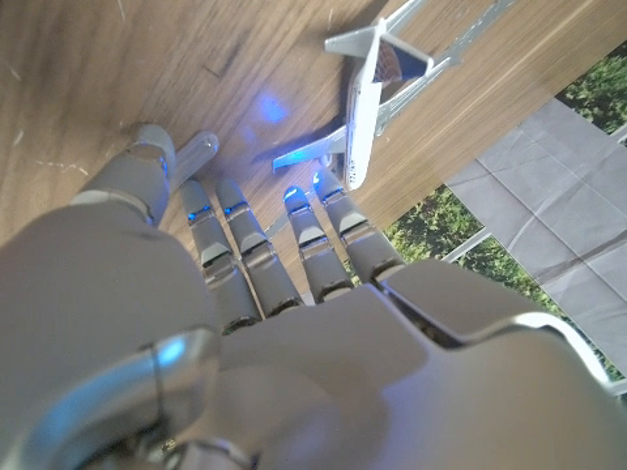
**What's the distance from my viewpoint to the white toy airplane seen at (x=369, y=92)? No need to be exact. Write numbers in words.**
sixteen centimetres

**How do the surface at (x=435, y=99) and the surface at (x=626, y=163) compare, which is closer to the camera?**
the surface at (x=435, y=99)

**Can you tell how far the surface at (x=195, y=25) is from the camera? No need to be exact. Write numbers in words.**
eleven centimetres

